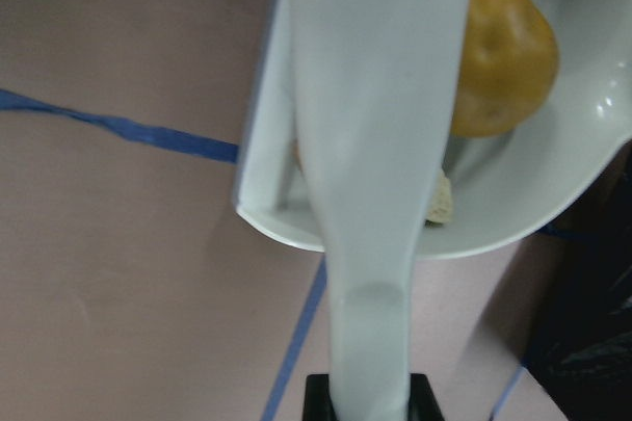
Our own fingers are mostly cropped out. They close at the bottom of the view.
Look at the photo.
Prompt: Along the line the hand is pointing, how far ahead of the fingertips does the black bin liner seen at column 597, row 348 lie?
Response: 15.4 cm

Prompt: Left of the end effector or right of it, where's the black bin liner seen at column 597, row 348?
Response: right

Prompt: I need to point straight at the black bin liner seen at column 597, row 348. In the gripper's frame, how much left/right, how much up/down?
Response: right: 15.8 cm, down: 3.7 cm

